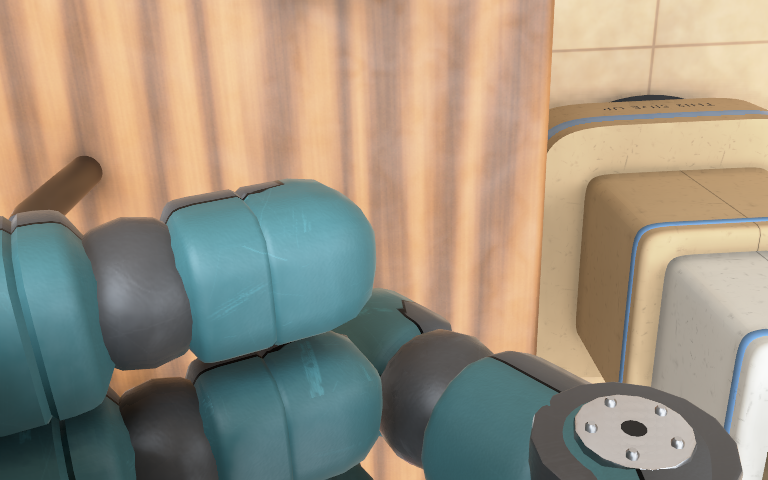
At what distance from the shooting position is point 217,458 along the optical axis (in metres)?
0.113

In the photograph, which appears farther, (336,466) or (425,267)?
(425,267)

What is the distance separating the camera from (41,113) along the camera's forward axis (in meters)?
0.573

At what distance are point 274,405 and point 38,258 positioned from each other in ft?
0.137

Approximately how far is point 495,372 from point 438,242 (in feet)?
1.638

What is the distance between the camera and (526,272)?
0.645m

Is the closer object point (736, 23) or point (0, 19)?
point (0, 19)

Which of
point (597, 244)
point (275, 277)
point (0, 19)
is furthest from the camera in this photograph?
point (597, 244)

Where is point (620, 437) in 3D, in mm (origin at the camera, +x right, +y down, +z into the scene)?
(36, 30, 112)

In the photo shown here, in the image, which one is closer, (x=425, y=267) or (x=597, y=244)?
(x=425, y=267)

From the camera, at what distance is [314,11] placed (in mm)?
552

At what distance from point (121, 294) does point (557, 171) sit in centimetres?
122.4

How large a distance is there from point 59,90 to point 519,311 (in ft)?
1.400

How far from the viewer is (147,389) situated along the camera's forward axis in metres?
0.115

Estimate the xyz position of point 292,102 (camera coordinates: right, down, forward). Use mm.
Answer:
(-73, -109, 578)

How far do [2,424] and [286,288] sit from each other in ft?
0.133

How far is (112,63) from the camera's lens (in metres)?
0.561

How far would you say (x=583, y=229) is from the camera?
1.304 meters

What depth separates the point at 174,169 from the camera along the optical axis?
595mm

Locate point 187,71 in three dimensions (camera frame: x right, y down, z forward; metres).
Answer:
(-0.152, -0.131, 0.565)

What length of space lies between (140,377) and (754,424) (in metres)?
0.682

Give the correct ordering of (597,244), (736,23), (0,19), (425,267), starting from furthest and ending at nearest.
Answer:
1. (736,23)
2. (597,244)
3. (425,267)
4. (0,19)

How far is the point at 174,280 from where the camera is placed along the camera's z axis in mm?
100
